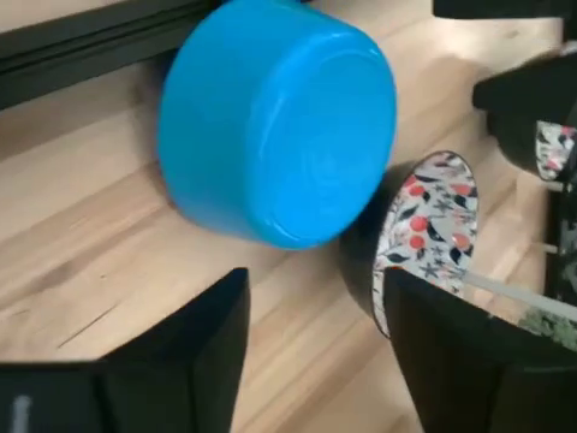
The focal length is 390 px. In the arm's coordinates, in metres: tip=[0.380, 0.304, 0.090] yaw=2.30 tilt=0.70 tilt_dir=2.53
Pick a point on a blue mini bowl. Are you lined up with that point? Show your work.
Blue mini bowl: at (277, 125)
Where the gripper would land if it went straight down: (175, 229)
Gap right in the picture: about 0.012 m
Gap up in the picture: about 0.045 m
Picture right, in the arm's axes = (cos(yaw), sin(yaw)) = (cos(2.30), sin(2.30)) = (-0.666, 0.746)
Picture up, in the arm's axes = (-sin(yaw), cos(yaw)) = (-0.746, -0.666)
Move = gap right * picture right + gap up * picture up = 0.012 * (-0.666, 0.746) + 0.045 * (-0.746, -0.666) = (-0.042, -0.021) m
Target = tip + move = (0.380, 0.304) + (-0.042, -0.021) = (0.338, 0.283) m
Distance to move = sqrt((-0.042)^2 + (-0.021)^2) = 0.047 m
Lined up (within 0.02 m)? 0.047 >= 0.02, so no
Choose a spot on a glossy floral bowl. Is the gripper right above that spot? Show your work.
Glossy floral bowl: at (410, 233)
Where the gripper would land if it went straight down: (175, 229)
Gap right in the picture: about 0.169 m
Gap up in the picture: about -0.025 m
Picture right, in the arm's axes = (cos(yaw), sin(yaw)) = (cos(2.30), sin(2.30)) = (-0.666, 0.746)
Picture up, in the arm's axes = (-sin(yaw), cos(yaw)) = (-0.746, -0.666)
Move = gap right * picture right + gap up * picture up = 0.169 * (-0.666, 0.746) + (-0.025) * (-0.746, -0.666) = (-0.094, 0.143) m
Target = tip + move = (0.380, 0.304) + (-0.094, 0.143) = (0.286, 0.447) m
Distance to move = sqrt((-0.094)^2 + 0.143^2) = 0.171 m
Lined up (within 0.02 m)? 0.171 >= 0.02, so no
